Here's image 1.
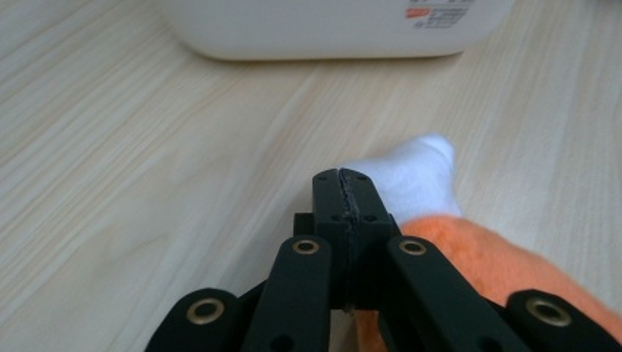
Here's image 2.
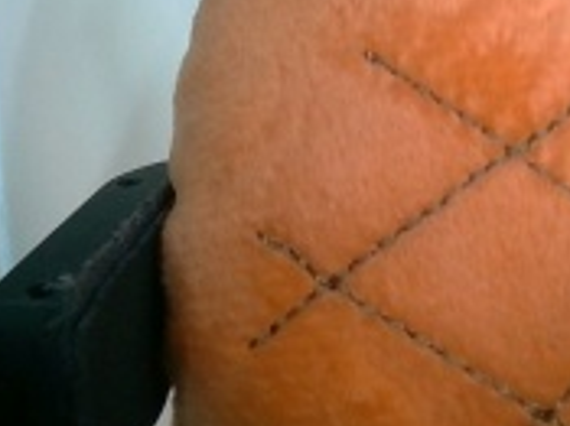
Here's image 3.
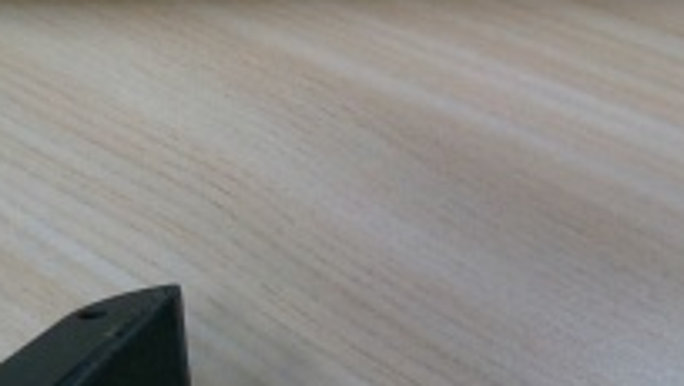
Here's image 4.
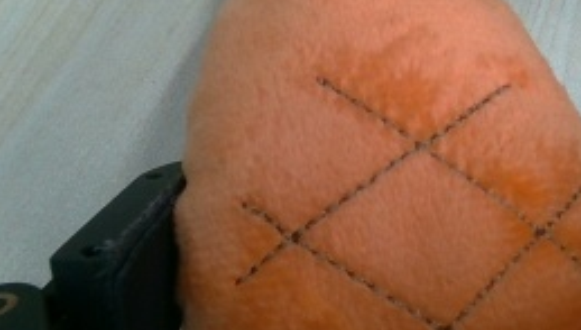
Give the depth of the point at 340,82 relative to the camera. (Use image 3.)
15.2 centimetres
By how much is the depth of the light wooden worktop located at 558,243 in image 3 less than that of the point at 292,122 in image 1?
2.6 centimetres
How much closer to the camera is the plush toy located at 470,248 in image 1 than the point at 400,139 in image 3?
4.9 centimetres
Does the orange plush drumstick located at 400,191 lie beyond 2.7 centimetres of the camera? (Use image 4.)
yep
